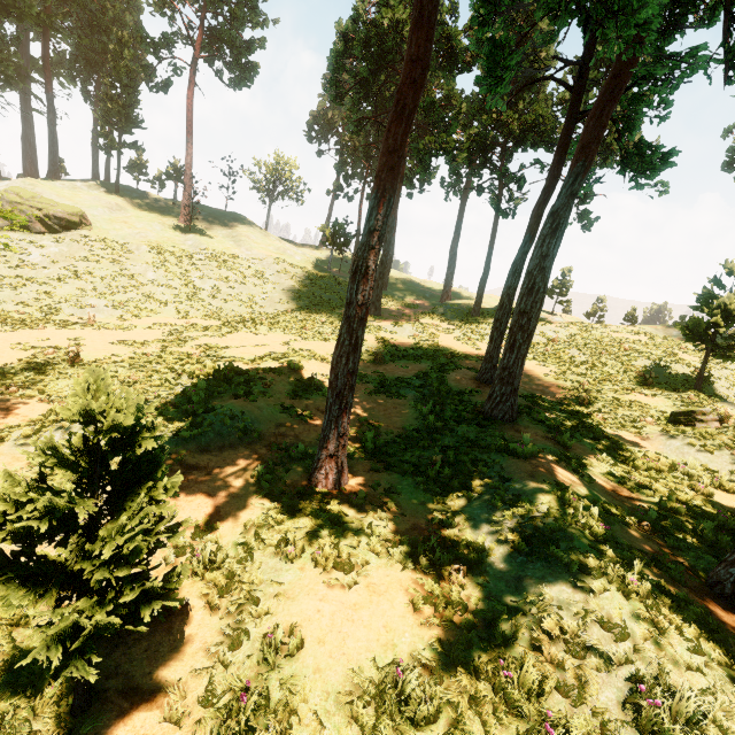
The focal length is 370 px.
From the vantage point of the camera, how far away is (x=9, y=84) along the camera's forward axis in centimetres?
3878

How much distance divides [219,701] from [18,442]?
9.10 m

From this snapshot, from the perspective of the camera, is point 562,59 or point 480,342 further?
point 480,342

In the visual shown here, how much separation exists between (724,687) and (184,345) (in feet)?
66.3

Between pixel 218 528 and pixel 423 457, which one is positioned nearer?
pixel 218 528

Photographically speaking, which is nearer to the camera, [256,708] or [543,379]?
[256,708]

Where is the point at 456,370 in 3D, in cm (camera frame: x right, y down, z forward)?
(429, 14, 1772)

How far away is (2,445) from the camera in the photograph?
371 inches

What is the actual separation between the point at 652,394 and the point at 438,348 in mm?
10597

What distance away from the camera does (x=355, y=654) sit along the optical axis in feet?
15.0

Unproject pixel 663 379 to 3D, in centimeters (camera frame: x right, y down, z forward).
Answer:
(1574, 64, 1956)

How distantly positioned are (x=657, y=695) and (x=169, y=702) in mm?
5190

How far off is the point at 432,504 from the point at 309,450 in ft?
11.8

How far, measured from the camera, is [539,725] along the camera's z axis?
3912 mm

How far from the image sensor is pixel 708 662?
435cm

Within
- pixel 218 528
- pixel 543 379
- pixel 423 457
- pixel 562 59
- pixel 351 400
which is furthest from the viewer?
pixel 543 379

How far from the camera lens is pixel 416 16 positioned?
614 centimetres

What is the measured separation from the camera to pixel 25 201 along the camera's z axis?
28.8 m

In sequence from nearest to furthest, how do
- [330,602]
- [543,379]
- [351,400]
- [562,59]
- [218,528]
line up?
[330,602], [218,528], [351,400], [562,59], [543,379]

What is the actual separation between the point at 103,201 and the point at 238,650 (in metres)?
46.7

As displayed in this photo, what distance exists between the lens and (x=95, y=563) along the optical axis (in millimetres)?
3508

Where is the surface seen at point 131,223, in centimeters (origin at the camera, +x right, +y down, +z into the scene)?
(-2314, -1413, 3603)

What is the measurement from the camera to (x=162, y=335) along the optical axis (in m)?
21.0
